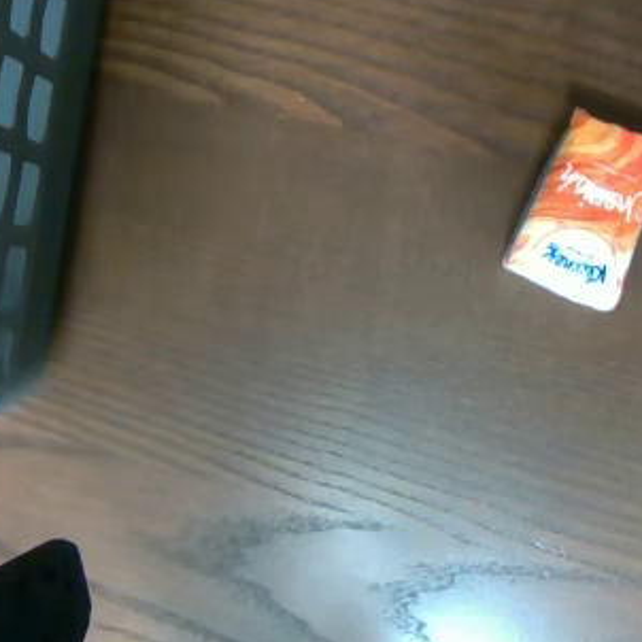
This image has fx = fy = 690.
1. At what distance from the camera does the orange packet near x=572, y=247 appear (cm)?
about 28.6 cm
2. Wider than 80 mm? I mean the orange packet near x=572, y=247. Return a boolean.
false
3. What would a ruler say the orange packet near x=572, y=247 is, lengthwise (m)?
about 0.072 m
